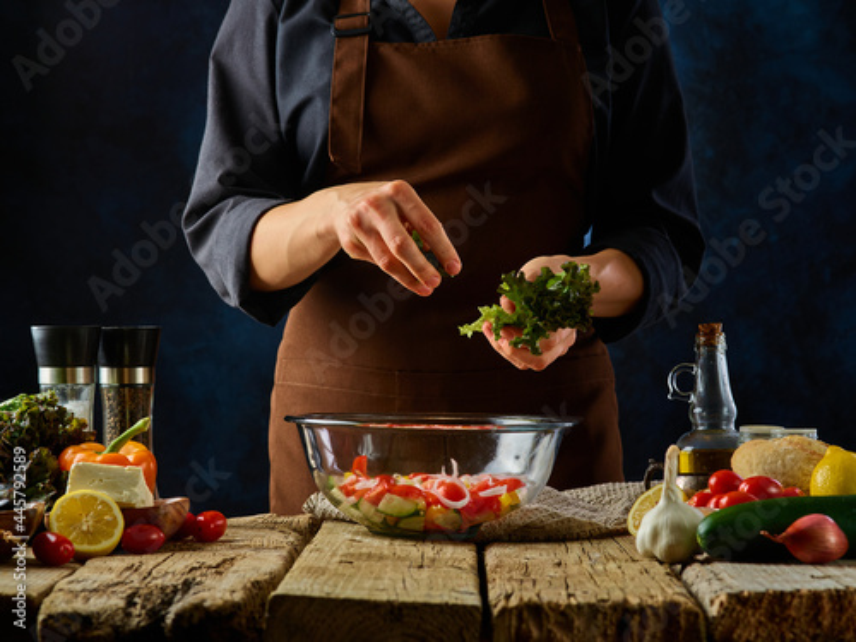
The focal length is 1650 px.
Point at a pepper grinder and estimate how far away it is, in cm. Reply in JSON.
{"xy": [127, 377], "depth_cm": 166.8}
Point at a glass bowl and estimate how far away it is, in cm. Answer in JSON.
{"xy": [430, 466], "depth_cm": 138.2}
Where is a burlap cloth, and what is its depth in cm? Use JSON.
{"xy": [543, 516], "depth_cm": 137.4}
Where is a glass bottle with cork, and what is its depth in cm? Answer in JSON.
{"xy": [706, 411], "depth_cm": 158.8}
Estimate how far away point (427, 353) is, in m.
1.731
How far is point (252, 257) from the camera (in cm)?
164.5
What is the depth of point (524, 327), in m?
1.499
